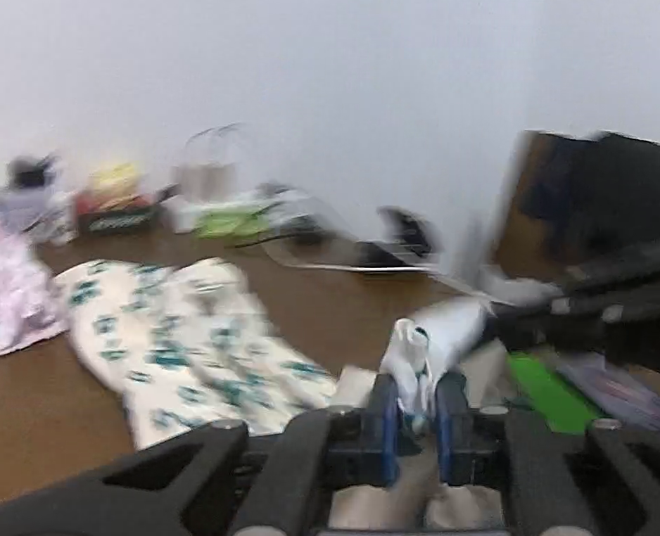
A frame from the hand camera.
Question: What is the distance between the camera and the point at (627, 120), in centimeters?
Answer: 96.8 centimeters

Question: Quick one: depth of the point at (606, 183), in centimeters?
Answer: 79.5 centimeters

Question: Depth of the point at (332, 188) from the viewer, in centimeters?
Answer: 89.9 centimeters

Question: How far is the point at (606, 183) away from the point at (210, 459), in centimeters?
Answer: 87.7 centimeters

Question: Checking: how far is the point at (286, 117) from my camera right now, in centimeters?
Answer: 81.2 centimeters

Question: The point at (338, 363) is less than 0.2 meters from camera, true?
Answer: no

